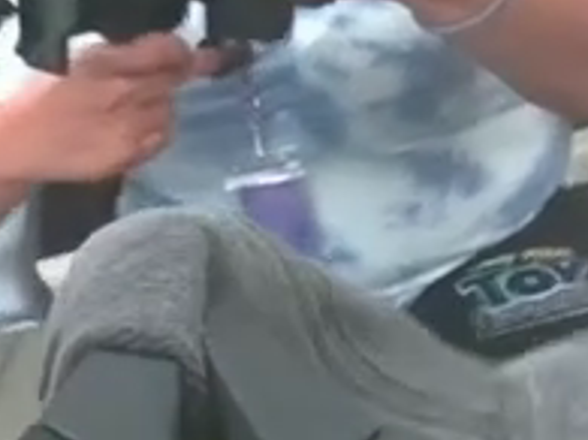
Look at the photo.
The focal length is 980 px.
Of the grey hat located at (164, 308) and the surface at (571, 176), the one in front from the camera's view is the grey hat located at (164, 308).
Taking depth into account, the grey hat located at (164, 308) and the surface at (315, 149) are 67cm apart.
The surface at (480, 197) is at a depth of 81cm.
